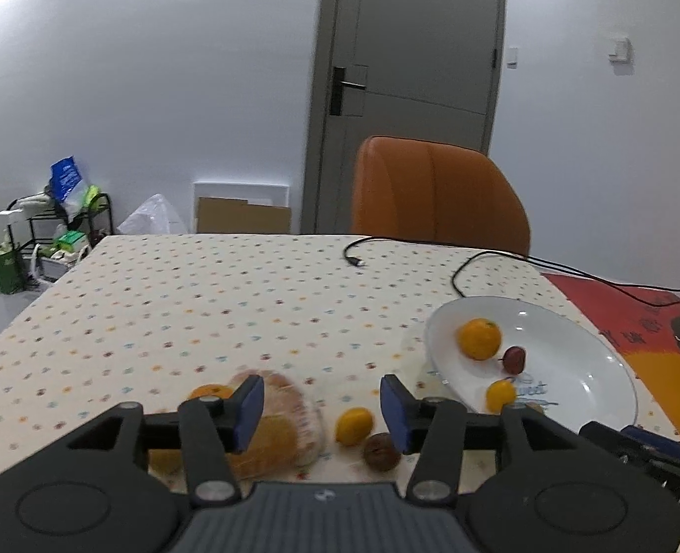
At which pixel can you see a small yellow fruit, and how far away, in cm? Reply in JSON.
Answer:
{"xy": [354, 426], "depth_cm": 22.4}

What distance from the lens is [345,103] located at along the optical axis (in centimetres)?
156.1

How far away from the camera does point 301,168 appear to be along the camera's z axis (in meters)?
1.676

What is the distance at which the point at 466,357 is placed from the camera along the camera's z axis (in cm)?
32.1

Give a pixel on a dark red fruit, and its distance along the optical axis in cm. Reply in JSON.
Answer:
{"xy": [514, 359], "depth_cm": 30.0}

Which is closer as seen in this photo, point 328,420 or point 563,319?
point 328,420

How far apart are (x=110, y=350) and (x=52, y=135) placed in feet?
6.261

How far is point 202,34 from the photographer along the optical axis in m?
1.336

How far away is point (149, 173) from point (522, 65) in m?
1.832

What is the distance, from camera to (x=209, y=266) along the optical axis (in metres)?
0.443

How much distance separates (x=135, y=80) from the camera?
1378 mm

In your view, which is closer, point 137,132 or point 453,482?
point 453,482

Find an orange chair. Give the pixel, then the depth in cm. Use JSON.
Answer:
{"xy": [437, 197], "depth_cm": 76.2}

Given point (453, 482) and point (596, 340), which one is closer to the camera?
point (453, 482)

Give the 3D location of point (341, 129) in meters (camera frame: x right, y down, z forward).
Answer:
(0.011, -0.677, 1.611)

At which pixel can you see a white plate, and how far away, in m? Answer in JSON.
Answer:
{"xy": [591, 376], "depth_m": 0.288}

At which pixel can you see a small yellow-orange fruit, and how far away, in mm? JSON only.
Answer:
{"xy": [500, 394], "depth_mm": 254}

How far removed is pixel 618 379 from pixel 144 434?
0.365 m

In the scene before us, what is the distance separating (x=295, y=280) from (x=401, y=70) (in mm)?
1484

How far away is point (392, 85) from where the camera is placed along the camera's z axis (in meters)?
1.536

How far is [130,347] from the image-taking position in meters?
0.287

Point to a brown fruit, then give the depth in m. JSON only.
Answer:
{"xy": [381, 451], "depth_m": 0.205}

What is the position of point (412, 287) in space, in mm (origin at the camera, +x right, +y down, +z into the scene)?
(90, 13, 450)
